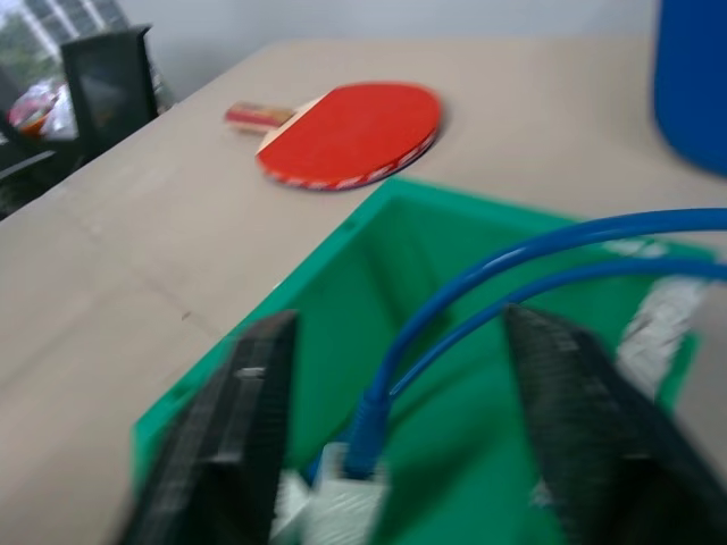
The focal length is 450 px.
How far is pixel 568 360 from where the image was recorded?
7.4cm

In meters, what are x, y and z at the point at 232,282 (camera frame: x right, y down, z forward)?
(-0.087, 0.007, 0.313)

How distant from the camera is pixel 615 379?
69 millimetres

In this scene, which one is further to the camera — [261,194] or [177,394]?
[261,194]

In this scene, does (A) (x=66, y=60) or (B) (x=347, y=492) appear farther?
(A) (x=66, y=60)

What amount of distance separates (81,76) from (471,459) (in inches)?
42.61

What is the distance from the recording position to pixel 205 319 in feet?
0.963

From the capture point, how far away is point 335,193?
0.355 meters

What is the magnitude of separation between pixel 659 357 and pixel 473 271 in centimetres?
5.0

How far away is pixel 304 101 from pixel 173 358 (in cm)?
34.3

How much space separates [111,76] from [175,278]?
28.61 inches

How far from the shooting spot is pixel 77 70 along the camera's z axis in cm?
92.4

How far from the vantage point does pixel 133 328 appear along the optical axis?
314 millimetres

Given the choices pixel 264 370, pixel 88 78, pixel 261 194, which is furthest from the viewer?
pixel 88 78

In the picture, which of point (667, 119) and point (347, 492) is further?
point (667, 119)

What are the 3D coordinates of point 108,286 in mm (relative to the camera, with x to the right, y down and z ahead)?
(-204, 12, 367)

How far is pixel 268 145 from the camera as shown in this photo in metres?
0.426

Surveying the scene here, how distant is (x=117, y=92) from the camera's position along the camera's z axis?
86.0 centimetres

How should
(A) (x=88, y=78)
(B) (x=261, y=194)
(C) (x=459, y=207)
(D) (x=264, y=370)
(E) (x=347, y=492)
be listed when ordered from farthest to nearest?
(A) (x=88, y=78)
(B) (x=261, y=194)
(C) (x=459, y=207)
(E) (x=347, y=492)
(D) (x=264, y=370)

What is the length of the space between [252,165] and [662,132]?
33.7cm

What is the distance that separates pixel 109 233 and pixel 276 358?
0.430 meters

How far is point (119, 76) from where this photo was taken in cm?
84.4

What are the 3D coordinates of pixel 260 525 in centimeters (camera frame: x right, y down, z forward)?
(-1.5, 3.8, 6.7)
